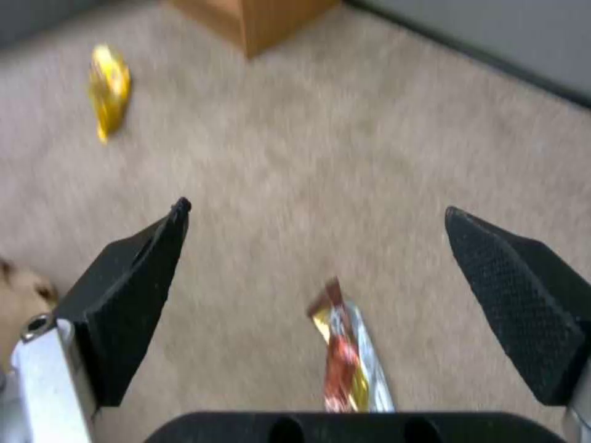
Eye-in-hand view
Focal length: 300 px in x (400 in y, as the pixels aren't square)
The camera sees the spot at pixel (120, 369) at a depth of 7.9cm.
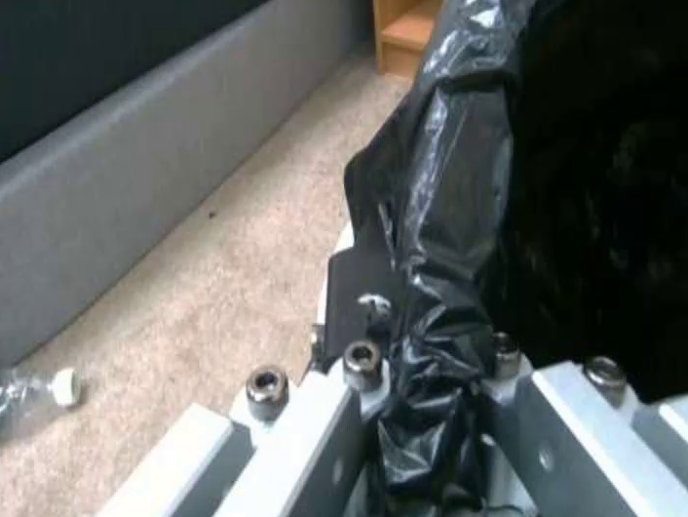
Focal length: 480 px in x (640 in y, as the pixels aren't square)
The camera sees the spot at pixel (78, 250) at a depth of 59.6cm.
